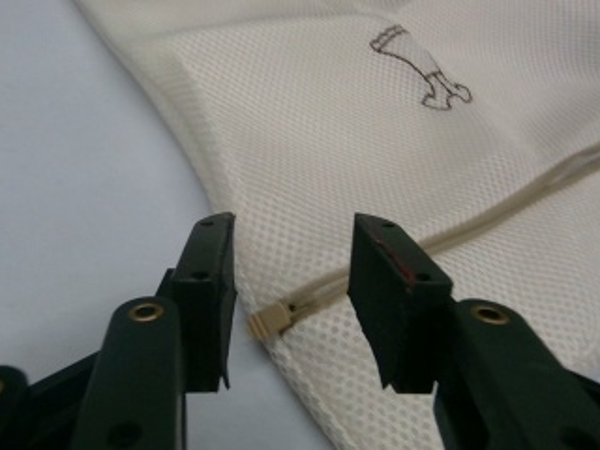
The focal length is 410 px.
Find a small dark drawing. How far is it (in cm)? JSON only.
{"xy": [394, 42], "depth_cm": 29.1}
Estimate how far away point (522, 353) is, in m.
0.061
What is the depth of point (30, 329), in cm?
15.3
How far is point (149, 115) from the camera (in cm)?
22.7
